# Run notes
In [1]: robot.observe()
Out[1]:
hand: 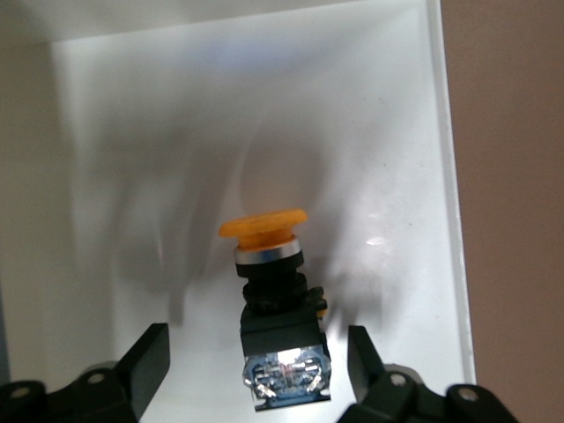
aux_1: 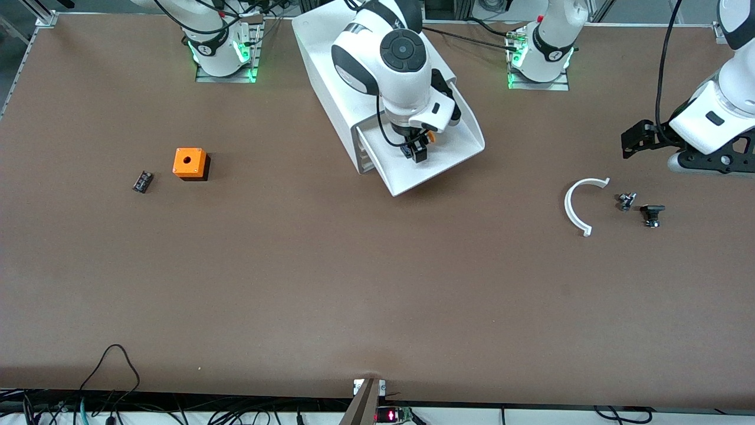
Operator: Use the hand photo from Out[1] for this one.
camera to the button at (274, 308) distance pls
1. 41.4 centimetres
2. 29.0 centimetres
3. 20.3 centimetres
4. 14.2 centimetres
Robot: 4.
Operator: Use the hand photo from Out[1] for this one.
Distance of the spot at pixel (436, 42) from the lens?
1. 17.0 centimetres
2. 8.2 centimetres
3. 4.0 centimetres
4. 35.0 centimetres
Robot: 1.
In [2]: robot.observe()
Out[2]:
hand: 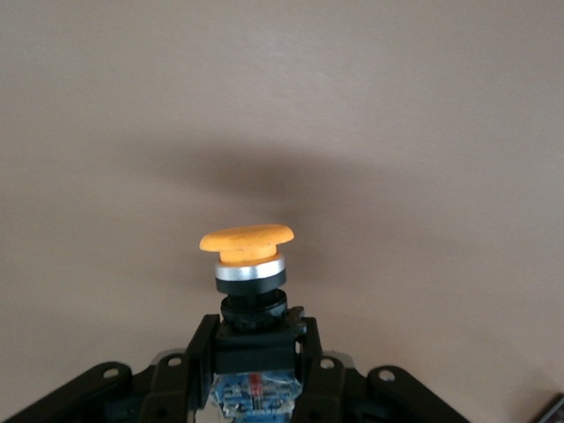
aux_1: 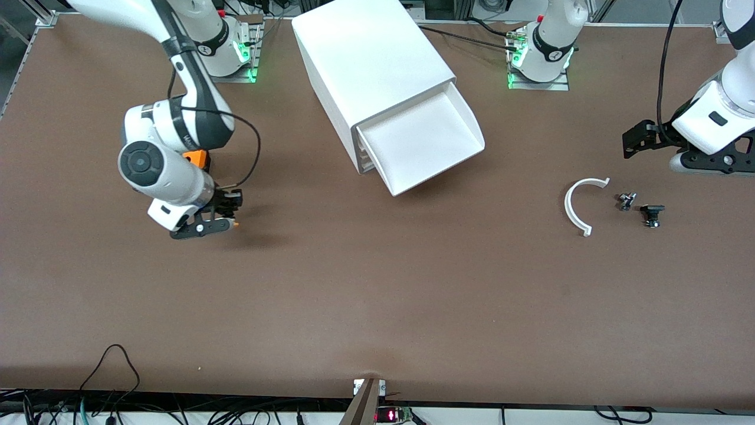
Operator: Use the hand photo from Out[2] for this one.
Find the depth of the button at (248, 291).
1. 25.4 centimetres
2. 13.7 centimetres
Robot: 2.
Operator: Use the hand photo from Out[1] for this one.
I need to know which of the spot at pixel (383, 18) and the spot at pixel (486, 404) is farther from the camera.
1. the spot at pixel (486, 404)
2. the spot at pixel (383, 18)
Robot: 2.
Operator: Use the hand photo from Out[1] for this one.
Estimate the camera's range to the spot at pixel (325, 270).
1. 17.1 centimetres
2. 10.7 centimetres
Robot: 1.
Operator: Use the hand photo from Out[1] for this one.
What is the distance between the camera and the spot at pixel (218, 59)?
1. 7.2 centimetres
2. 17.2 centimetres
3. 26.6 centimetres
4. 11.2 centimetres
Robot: 2.
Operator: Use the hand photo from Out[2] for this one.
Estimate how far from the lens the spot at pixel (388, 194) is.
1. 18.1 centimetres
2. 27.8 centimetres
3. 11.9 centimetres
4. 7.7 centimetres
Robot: 2.
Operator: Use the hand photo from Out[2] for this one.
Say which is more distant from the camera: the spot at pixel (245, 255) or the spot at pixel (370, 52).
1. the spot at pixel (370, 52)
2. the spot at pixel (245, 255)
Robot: 1.
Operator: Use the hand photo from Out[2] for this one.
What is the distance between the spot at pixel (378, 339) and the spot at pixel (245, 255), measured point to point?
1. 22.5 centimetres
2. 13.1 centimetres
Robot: 1.
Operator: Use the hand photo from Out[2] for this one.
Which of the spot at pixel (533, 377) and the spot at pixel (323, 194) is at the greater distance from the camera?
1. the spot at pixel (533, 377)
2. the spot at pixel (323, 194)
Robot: 1.
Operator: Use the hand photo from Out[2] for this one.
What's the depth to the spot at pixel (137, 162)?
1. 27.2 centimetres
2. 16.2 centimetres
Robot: 1.
